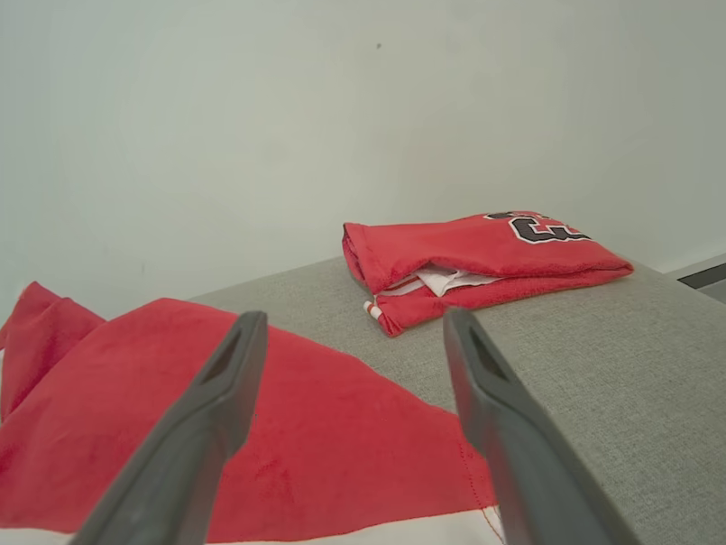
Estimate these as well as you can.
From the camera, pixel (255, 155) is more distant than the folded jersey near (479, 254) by 0.239 metres.
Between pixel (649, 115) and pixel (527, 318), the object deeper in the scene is pixel (649, 115).
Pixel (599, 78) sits 0.651 metres from the camera.
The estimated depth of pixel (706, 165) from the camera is 0.739 metres.
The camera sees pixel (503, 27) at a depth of 0.603 metres.
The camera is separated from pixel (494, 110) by 0.637 metres.
